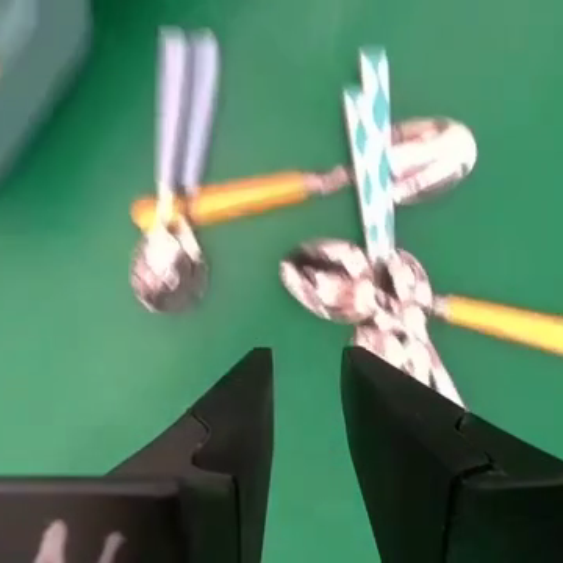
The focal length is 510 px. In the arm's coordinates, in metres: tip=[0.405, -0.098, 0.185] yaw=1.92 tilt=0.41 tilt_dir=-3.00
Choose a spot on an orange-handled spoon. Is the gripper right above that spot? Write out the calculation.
Orange-handled spoon: at (240, 199)
Where the gripper would land: (247, 336)
Gap right in the image ~ -0.005 m
Gap up in the image ~ 0.077 m
Image right, in the arm's axes = (cos(yaw), sin(yaw)) = (cos(1.92), sin(1.92)) = (-0.342, 0.940)
Image up, in the arm's axes = (-sin(yaw), cos(yaw)) = (-0.940, -0.342)
Move = gap right * image right + gap up * image up = -0.005 * (-0.342, 0.940) + 0.077 * (-0.940, -0.342) = (-0.071, -0.031) m
New position = tip + move = (0.405, -0.098) + (-0.071, -0.031) = (0.334, -0.129) m
Distance to move = sqrt((-0.071)**2 + (-0.031)**2) = 0.077 m
Lined up (within 0.02 m)? 0.077 >= 0.02, so no
